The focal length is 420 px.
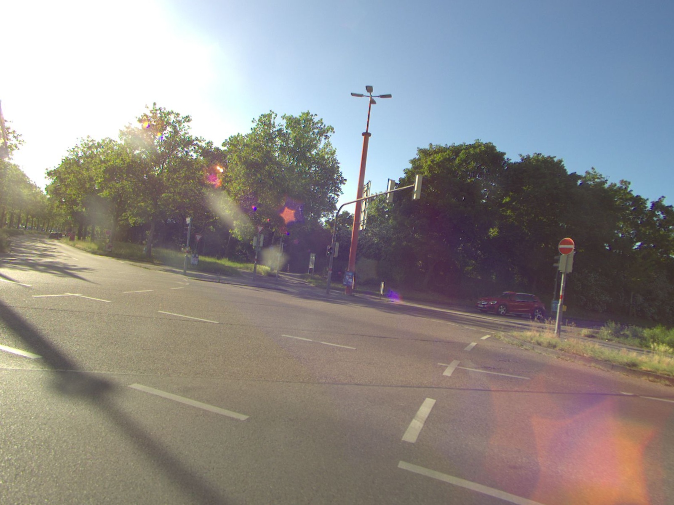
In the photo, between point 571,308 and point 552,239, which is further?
point 571,308

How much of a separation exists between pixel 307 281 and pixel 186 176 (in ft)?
50.9

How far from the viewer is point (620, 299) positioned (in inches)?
1668

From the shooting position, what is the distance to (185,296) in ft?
41.1

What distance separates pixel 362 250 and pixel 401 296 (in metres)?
9.04

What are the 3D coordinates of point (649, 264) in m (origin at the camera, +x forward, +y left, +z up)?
(39.41, -28.74, -1.10)

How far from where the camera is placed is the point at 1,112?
1143 inches

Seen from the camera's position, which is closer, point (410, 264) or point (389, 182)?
point (389, 182)

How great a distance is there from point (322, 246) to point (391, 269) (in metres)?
16.3

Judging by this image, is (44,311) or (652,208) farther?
(652,208)

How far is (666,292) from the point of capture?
44712 mm

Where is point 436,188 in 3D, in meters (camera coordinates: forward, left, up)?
(32.77, -7.73, 4.79)

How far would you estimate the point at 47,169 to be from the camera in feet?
196

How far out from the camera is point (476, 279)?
3973cm

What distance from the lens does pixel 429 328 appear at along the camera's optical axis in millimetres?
12712

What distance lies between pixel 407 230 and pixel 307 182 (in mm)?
13420

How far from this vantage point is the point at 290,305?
14274mm

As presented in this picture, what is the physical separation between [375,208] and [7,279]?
67528 mm

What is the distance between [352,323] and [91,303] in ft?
20.4

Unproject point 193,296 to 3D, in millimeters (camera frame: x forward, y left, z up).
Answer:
(12928, 4533, -1326)

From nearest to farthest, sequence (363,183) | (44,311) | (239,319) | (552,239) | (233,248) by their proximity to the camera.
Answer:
(44,311) → (239,319) → (363,183) → (552,239) → (233,248)

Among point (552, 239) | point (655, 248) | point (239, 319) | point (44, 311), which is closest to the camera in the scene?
point (44, 311)

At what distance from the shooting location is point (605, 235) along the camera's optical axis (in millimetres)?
33944
